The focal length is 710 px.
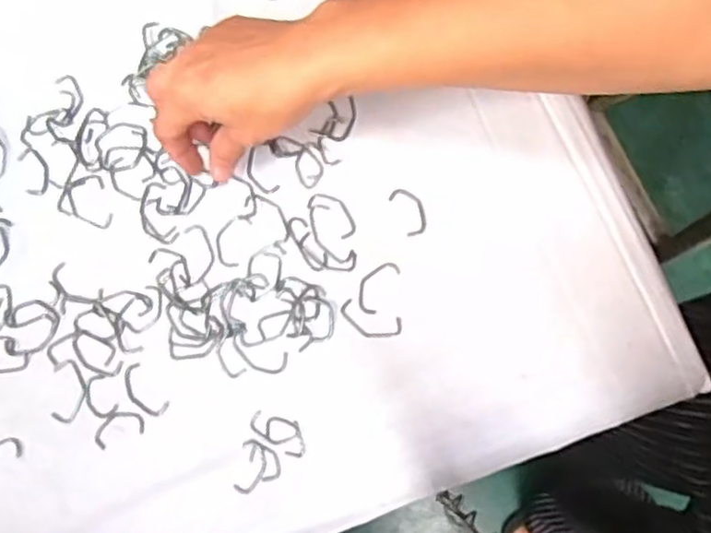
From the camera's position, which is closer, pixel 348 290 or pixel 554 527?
pixel 348 290

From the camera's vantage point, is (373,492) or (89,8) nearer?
(373,492)

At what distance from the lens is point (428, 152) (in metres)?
0.465

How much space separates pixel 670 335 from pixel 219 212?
29.1 centimetres

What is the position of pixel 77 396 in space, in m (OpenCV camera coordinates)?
(-0.172, 0.080, 0.433)

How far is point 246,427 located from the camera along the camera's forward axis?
430 millimetres

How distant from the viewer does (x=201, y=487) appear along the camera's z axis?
0.420 metres

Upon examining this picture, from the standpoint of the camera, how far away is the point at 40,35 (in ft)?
1.576

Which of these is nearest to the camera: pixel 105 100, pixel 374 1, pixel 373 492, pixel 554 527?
pixel 374 1

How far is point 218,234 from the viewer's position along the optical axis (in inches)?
17.75

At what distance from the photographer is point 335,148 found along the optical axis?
46.3 centimetres

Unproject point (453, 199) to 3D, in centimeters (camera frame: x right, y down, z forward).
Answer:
(6.3, -4.3, 45.9)

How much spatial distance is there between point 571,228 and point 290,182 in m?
0.182

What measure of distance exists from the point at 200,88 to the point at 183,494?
0.775 feet

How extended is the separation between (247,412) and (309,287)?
0.086 meters

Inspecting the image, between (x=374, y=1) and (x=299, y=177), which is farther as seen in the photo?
(x=299, y=177)

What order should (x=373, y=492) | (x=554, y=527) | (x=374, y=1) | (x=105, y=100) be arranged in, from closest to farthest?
1. (x=374, y=1)
2. (x=373, y=492)
3. (x=105, y=100)
4. (x=554, y=527)

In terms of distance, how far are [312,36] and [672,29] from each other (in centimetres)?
16.6

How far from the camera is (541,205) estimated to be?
0.457 metres

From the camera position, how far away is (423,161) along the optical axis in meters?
0.463

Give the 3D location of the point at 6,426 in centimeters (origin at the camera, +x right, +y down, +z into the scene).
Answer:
(-21.4, 9.8, 42.8)

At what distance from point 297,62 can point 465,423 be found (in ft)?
0.759

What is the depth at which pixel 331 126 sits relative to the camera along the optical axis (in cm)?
46.6
